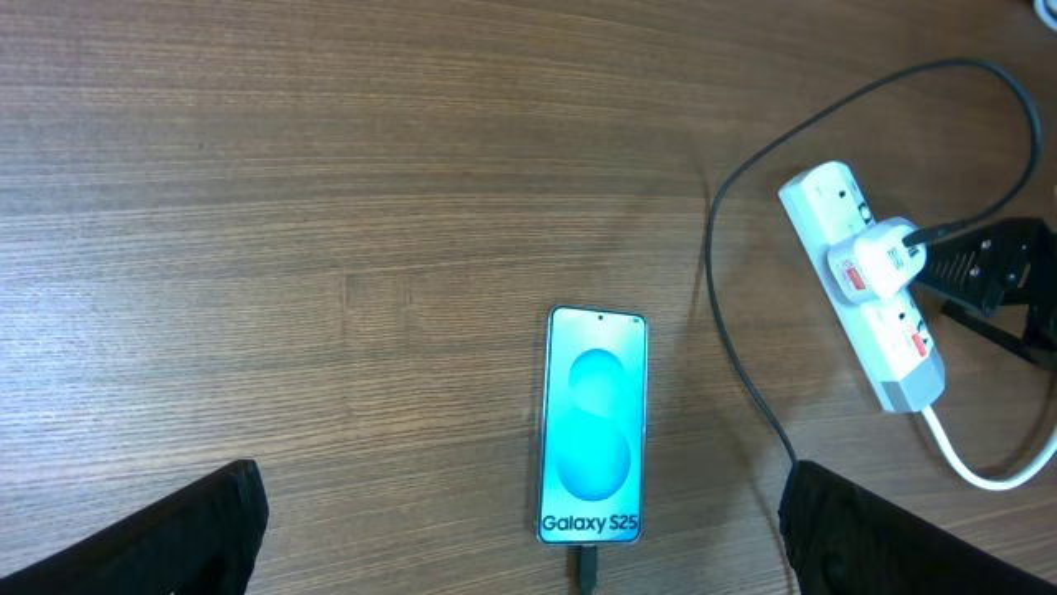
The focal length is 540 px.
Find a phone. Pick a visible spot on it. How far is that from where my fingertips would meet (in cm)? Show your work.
Where the fingertips would meet: pixel (525, 488), depth ≈ 9.5 cm
Phone: pixel (592, 456), depth ≈ 33.8 cm
Forward = object depth - fingertip depth = 33.8 - 9.5 = 24.3 cm
Right of the fingertips ≈ 4.0 cm
Down from the fingertips ≈ 6.6 cm
Total distance = sqrt(forward^2 + right^2 + down^2) = sqrt(24.3^2 + 4.0^2 + 6.6^2) = 25.5 cm
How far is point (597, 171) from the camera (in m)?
0.378
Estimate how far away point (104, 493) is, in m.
0.261
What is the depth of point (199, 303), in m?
0.286
